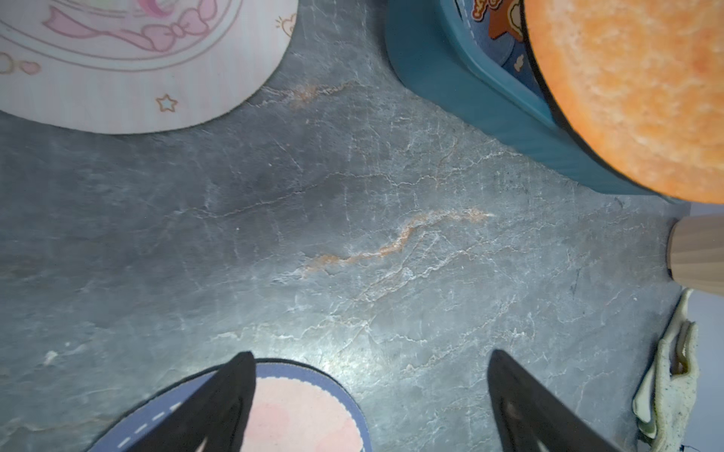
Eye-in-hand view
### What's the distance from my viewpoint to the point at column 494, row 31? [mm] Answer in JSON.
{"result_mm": 188}

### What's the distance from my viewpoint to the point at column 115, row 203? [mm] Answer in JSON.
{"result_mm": 125}

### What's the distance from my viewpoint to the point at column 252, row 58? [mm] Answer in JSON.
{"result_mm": 144}

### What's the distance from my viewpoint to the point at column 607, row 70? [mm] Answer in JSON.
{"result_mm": 141}

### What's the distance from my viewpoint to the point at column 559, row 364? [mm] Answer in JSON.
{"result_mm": 287}

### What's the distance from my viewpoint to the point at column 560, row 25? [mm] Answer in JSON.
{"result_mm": 134}

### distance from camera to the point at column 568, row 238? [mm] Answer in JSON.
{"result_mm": 287}

